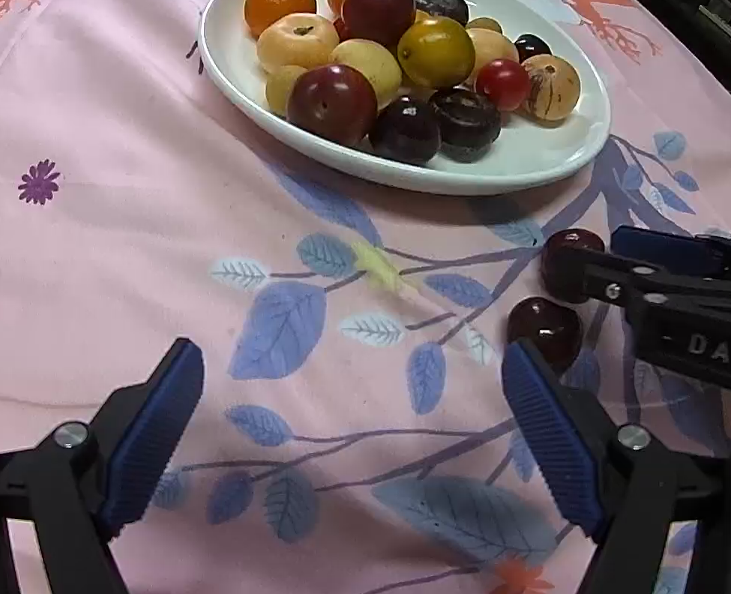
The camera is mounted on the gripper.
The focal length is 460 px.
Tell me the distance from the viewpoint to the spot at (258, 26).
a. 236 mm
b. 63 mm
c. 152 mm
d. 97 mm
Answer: a
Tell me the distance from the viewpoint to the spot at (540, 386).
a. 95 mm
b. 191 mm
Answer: a
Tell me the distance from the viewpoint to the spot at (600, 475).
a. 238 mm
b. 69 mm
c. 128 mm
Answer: b
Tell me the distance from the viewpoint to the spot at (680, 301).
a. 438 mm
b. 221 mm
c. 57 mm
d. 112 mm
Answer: d
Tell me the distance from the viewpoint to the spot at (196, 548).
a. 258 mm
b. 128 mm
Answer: b
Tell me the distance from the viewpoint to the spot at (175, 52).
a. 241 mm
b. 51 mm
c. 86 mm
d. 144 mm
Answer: a
